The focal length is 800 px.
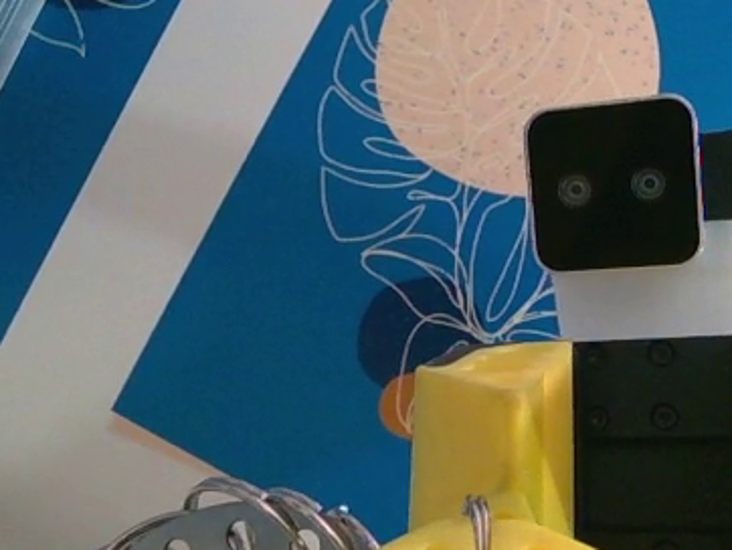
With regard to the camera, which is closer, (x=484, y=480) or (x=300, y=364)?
(x=484, y=480)

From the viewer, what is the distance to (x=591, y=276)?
7.60 inches

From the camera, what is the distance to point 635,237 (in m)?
0.19

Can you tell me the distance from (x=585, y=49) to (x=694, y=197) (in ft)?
1.65

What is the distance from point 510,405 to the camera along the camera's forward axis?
11.5 cm

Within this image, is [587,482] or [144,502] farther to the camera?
[144,502]

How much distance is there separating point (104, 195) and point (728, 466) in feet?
2.06

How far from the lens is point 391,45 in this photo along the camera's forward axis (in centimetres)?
66.5

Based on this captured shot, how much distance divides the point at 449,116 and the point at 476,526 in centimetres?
60.1

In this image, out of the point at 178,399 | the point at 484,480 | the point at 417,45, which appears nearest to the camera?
the point at 484,480

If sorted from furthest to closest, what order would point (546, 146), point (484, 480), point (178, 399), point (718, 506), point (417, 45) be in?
1. point (178, 399)
2. point (417, 45)
3. point (546, 146)
4. point (718, 506)
5. point (484, 480)

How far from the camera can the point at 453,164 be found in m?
0.67

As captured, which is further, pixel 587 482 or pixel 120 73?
pixel 120 73

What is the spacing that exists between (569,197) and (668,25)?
52.1 centimetres

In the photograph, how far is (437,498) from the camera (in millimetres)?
127

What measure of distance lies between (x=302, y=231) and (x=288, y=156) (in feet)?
0.21

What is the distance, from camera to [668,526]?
166mm

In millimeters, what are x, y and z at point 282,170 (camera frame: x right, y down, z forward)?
(-68, -88, 685)

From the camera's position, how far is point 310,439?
0.70 meters

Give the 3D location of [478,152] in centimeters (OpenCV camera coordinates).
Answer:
(9.5, -10.3, 66.2)

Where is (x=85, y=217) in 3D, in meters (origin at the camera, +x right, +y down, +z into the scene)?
(-0.235, -0.049, 0.711)

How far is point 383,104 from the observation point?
0.67 m

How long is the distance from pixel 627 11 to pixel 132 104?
42.3 cm
